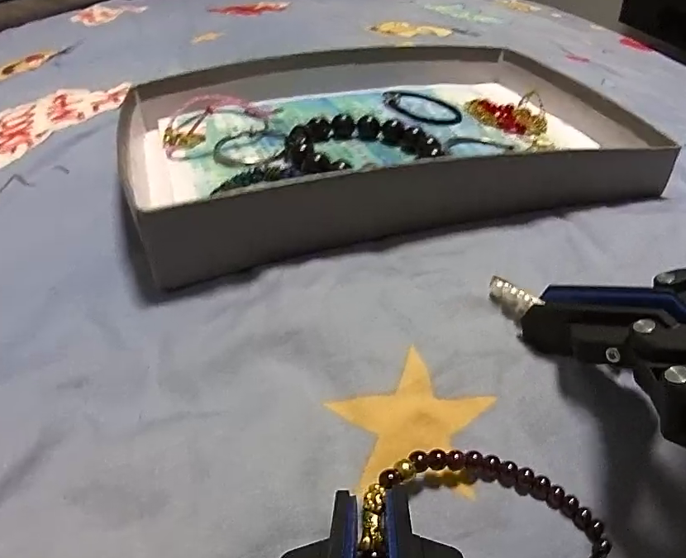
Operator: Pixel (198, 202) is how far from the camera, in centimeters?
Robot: 17.2 cm
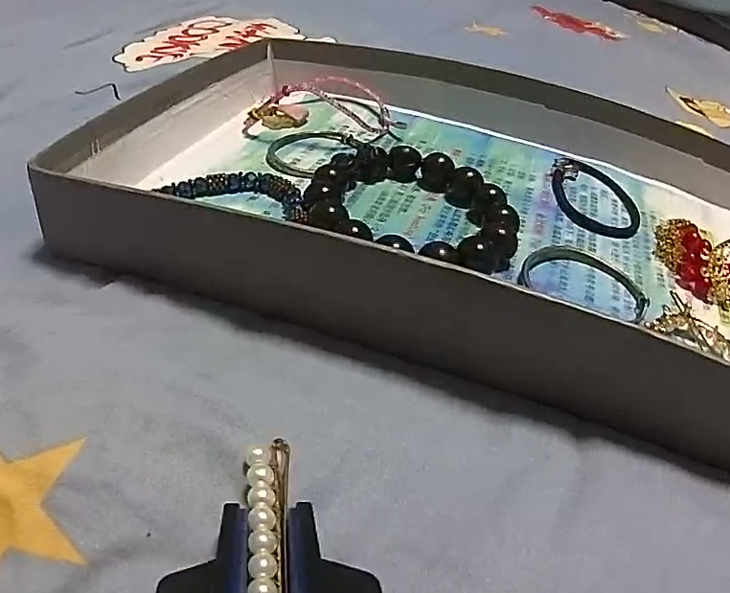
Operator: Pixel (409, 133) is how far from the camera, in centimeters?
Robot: 29.1 cm
